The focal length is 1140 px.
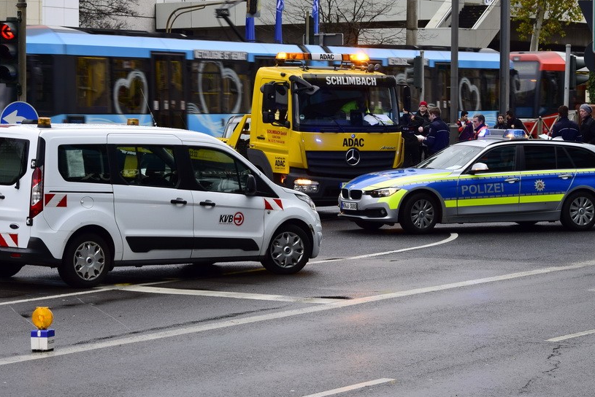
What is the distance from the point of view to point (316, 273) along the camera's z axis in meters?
13.7

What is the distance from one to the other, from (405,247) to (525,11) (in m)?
31.6

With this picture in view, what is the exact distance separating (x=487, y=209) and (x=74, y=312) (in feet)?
28.8

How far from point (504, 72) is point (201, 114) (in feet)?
25.0

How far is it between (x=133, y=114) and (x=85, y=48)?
2.08 metres

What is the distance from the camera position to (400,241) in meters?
16.9

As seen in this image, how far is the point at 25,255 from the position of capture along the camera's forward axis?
11.6 meters

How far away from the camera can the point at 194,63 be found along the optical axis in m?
28.4

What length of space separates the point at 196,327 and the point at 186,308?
1.04 m

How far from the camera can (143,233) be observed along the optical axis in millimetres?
12347

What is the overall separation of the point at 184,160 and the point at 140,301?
6.68 feet

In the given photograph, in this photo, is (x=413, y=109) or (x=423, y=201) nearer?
(x=423, y=201)

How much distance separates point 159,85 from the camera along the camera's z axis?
90.5 ft

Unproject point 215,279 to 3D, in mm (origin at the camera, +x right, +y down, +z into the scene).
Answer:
(-952, 930, 13119)

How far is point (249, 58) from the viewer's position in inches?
1168

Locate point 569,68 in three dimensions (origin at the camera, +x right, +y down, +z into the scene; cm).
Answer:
(595, -283, 2485)

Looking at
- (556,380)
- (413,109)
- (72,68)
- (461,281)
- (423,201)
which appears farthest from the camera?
(413,109)

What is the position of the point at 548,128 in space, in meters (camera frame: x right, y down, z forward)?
(8.63, -2.42, 39.09)

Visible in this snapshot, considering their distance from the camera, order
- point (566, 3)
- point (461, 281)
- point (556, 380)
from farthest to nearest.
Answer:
1. point (566, 3)
2. point (461, 281)
3. point (556, 380)

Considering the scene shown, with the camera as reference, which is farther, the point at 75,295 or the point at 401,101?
the point at 401,101

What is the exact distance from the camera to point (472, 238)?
1738 centimetres

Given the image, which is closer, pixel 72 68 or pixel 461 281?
pixel 461 281

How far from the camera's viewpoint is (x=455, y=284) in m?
12.6
